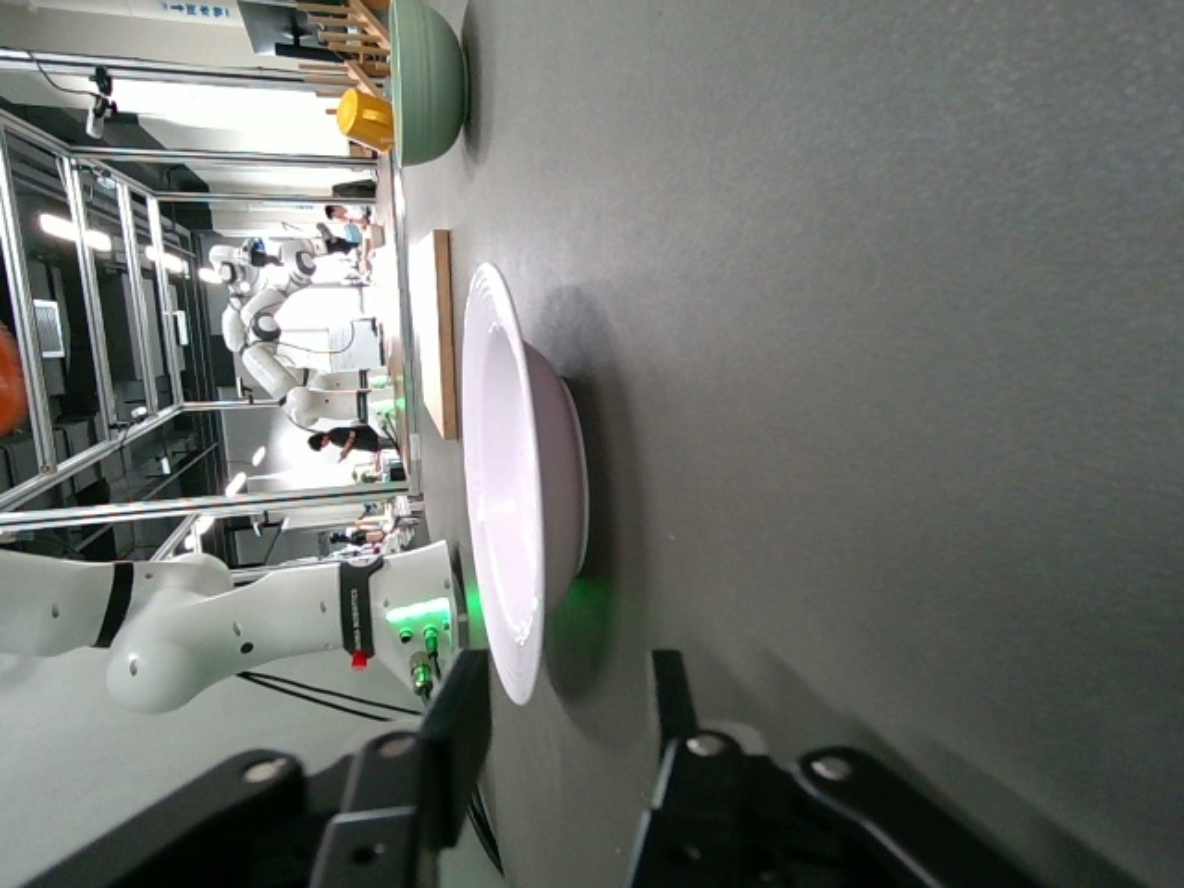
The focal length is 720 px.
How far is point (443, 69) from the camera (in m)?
0.556
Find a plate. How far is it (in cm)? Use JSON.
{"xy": [511, 537], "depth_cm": 40.4}
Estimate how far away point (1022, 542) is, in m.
0.107
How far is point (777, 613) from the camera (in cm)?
17.4
